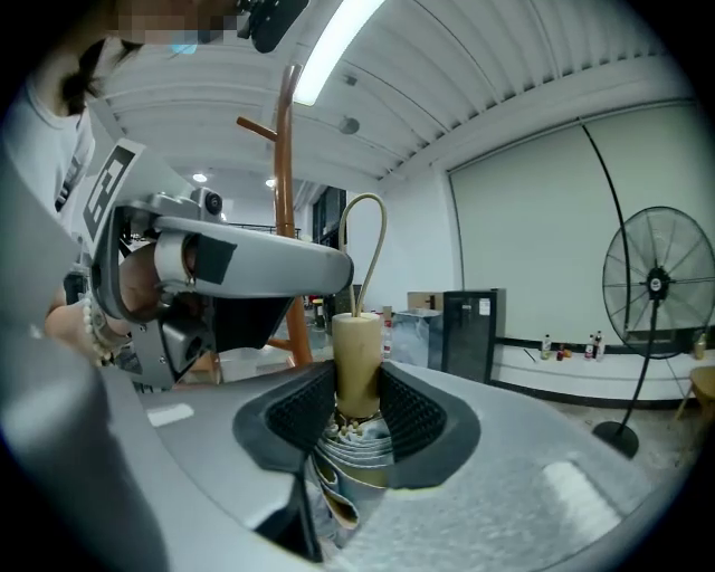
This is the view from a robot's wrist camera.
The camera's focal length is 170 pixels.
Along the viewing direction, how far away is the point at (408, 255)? 226.9 cm
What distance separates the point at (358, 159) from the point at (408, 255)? 152.3 cm
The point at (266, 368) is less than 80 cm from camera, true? no
